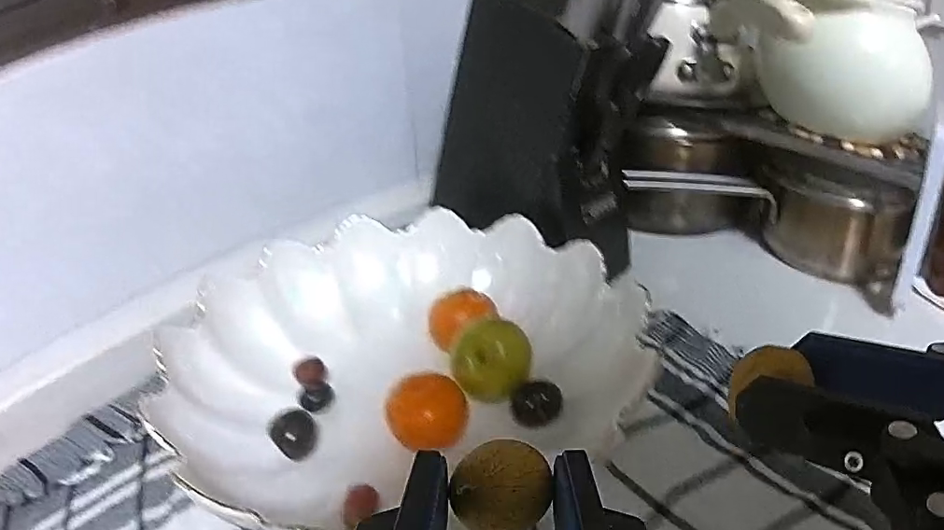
(1) The yellow-brown round fruit at x=503, y=484 to the black knife block at x=529, y=118, how far?
Solution: 31.0 centimetres
(2) Grasp planning: width of the yellow-brown round fruit at x=503, y=484?
Solution: 2.3 centimetres
(3) Estimate how far from the lens the black knife block at x=529, y=118 is.
Solution: 37.5 centimetres
(4) Need depth of the yellow-brown round fruit at x=503, y=484 from the camera.
Solution: 11.9 centimetres
